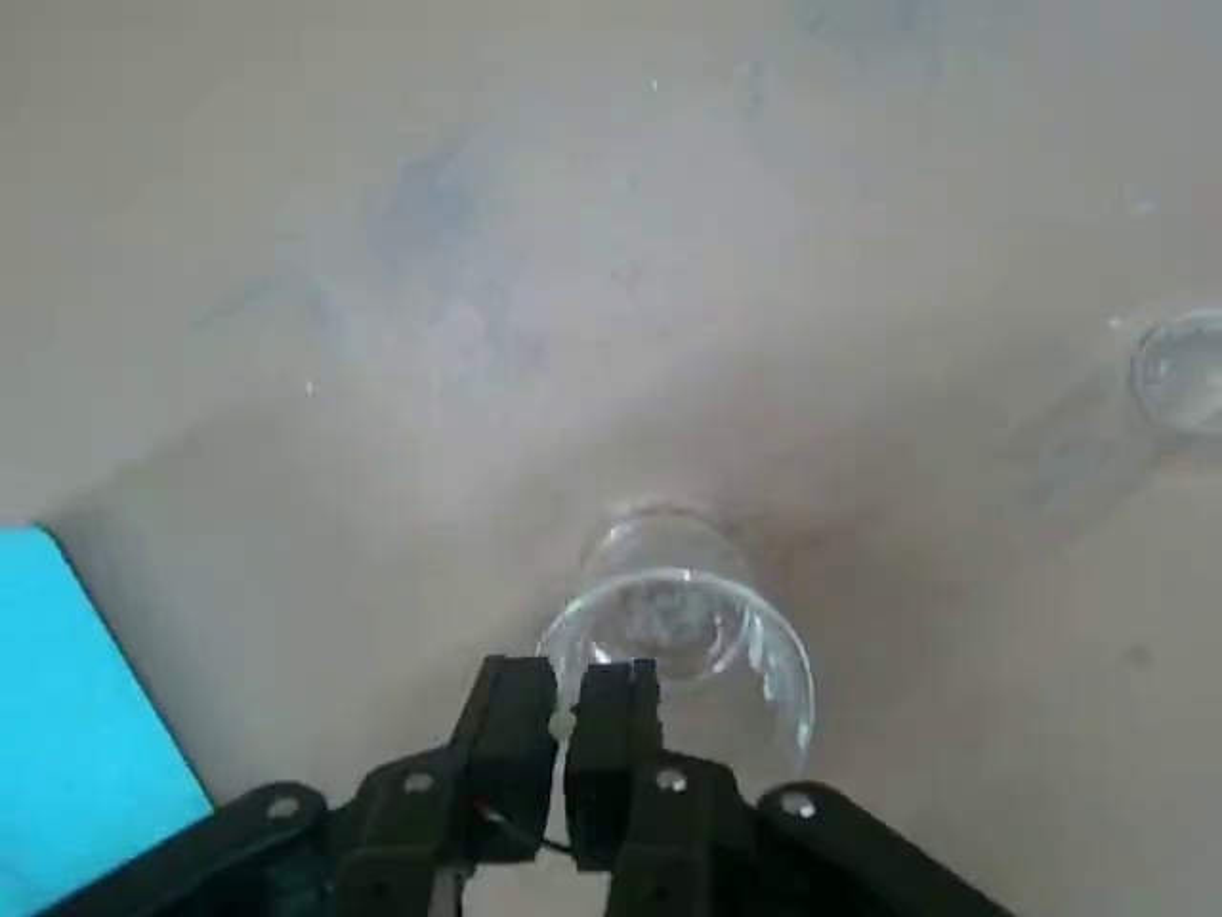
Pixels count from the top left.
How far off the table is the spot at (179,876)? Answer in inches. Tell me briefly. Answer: Its height is 8.4 in.
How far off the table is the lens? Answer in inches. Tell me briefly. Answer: It's 11.3 in up.
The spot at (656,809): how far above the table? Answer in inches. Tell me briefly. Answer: It's 7.8 in up.
